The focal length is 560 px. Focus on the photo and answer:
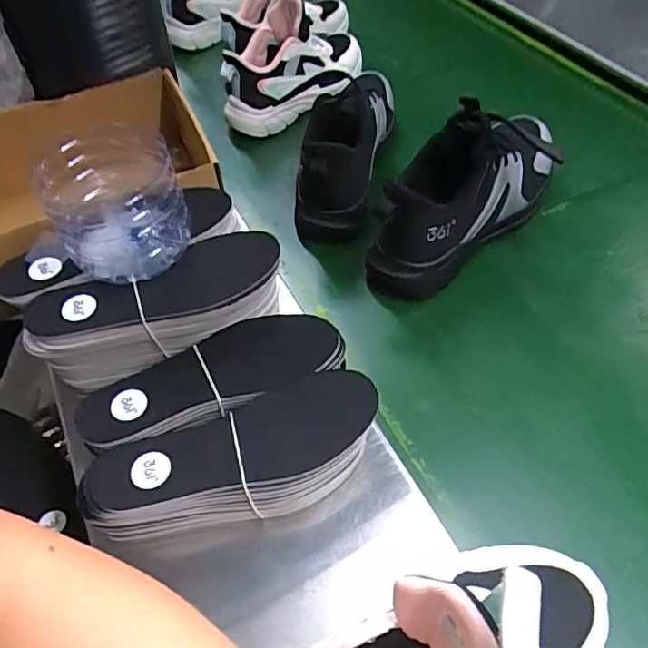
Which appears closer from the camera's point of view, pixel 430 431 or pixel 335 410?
pixel 335 410

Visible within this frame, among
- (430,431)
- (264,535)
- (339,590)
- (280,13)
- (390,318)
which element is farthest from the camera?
(280,13)

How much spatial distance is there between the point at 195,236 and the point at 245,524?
240mm

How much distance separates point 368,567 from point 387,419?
0.13 meters

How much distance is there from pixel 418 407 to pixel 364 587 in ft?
0.57

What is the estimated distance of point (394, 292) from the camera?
0.57 metres

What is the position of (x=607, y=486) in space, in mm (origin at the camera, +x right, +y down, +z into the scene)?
(225, 129, 441)

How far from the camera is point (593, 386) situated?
1.630 ft

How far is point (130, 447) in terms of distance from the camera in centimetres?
40.5

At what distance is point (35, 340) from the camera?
0.43 m

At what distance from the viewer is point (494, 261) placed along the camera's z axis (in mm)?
589

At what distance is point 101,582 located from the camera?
0.713ft

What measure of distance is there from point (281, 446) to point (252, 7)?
61.7 cm

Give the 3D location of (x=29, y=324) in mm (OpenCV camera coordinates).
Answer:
(-233, 0, 439)

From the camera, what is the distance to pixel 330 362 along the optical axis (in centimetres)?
44.0

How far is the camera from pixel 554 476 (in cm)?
44.9

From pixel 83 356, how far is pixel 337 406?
0.21 metres

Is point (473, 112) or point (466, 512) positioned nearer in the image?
point (466, 512)

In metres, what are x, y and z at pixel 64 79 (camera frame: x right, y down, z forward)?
(-0.351, -0.331, 0.752)

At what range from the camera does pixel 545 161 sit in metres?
0.62

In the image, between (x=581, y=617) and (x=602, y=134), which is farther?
(x=602, y=134)

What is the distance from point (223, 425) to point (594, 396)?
0.32m

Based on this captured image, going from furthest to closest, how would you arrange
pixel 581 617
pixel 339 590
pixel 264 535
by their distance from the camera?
pixel 264 535, pixel 339 590, pixel 581 617
